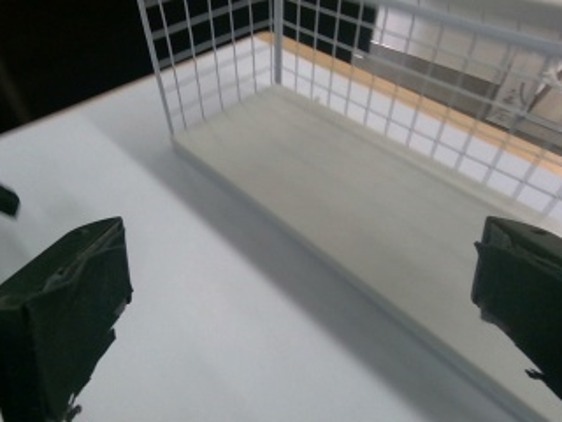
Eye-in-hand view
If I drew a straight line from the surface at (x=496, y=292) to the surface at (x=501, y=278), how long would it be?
0.4 cm
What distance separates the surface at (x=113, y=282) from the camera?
8.2 cm
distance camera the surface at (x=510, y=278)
8.1 cm
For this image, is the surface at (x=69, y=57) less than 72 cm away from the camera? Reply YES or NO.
NO
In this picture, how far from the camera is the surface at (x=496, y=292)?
8.6 cm
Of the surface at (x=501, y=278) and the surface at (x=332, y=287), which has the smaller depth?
The surface at (x=501, y=278)
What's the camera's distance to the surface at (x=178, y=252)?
30.6 cm
